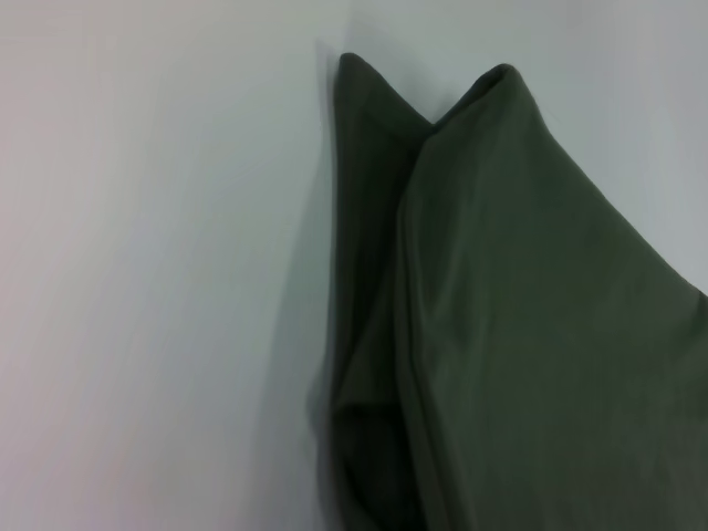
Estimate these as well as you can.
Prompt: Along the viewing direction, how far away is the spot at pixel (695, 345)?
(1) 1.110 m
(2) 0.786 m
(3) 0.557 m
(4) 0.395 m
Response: 4

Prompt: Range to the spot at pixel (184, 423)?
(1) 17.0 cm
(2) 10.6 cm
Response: 1

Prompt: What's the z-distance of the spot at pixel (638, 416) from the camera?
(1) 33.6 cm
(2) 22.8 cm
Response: 1

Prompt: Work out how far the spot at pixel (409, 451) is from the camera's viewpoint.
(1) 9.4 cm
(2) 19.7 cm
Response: 2

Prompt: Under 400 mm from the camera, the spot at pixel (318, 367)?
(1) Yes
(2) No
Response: 1

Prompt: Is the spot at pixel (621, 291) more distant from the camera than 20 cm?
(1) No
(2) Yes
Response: 2

